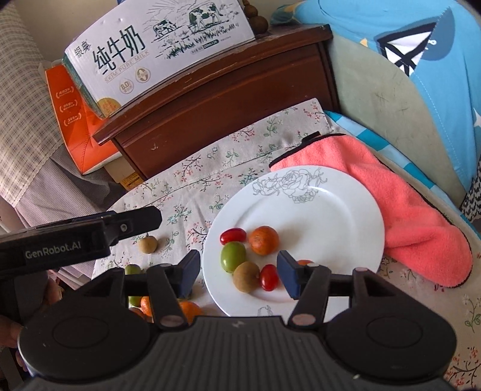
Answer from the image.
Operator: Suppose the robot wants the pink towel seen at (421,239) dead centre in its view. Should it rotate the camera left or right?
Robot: Right
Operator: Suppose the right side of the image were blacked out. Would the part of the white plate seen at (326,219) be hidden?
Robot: Yes
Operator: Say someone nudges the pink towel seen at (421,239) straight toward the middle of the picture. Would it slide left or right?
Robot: Left
